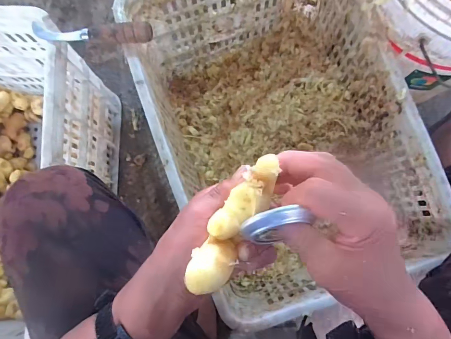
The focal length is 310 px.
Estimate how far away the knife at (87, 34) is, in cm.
44.7
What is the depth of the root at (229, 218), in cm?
24.5
